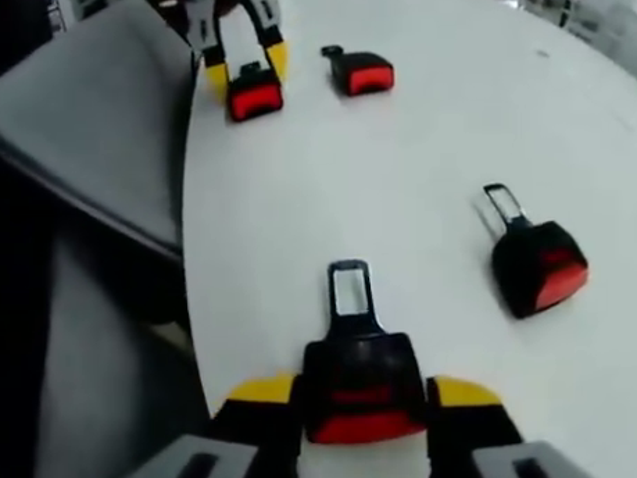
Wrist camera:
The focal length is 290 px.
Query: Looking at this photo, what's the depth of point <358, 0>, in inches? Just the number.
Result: 23.3
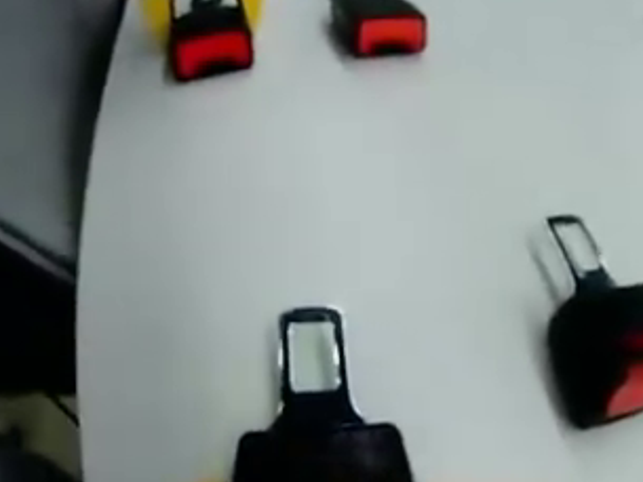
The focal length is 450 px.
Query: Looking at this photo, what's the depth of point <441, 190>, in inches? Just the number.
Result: 8.0
